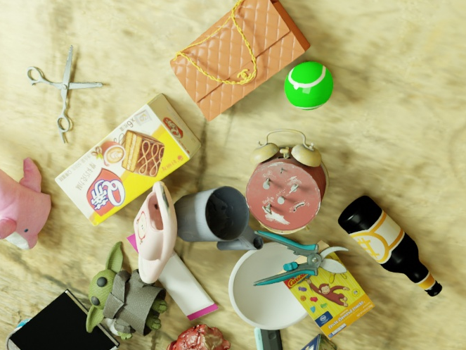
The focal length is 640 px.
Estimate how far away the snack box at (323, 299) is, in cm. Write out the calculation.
Endpoints: (290, 278), (334, 336)
Actual size ~ 11.4 cm
Size in the image = sqrt((334 - 290)**2 + (336 - 278)**2) = 73 px
Depth = focal length * actual size / size in the image = 640 * 11.4 / 73 = 99.9 cm
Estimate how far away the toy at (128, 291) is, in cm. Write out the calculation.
Endpoints: (121, 242), (121, 339)
Actual size ~ 17.4 cm
Size in the image = 339 - 242 = 97 px
Depth = focal length * actual size / size in the image = 640 * 17.4 / 97 = 114.8 cm
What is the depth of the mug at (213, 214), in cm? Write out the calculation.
Endpoints: (177, 235), (258, 235)
Actual size ~ 12.7 cm
Size in the image = 258 - 177 = 81 px
Depth = focal length * actual size / size in the image = 640 * 12.7 / 81 = 100.3 cm
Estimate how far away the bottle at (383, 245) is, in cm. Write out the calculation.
Endpoints: (348, 204), (437, 294)
Actual size ~ 18.8 cm
Size in the image = sqrt((437 - 348)**2 + (294 - 204)**2) = 127 px
Depth = focal length * actual size / size in the image = 640 * 18.8 / 127 = 94.7 cm
